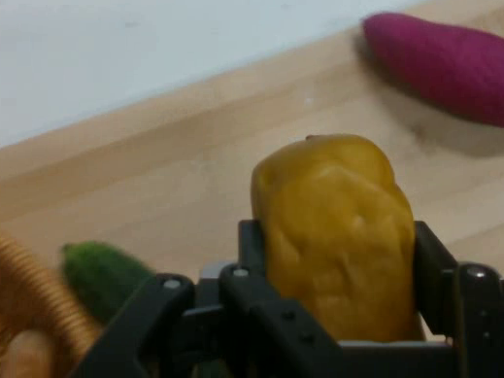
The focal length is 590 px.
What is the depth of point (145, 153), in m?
0.348
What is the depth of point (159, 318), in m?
0.117
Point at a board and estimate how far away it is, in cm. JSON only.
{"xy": [176, 164], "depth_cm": 34.6}
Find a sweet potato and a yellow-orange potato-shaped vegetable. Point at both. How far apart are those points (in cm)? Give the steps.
Sweet potato: pixel (457, 70), depth ≈ 31.2 cm
Yellow-orange potato-shaped vegetable: pixel (336, 232), depth ≈ 15.9 cm
Offset in the image plane ≈ 11.0 cm
Depth offset = 31.2 - 15.9 = 15.3 cm
Straight-line distance = √(offset in the image plane² + depth offset²) = √(11.0² + 15.3²) = 18.8 cm
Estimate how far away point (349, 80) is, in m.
0.358
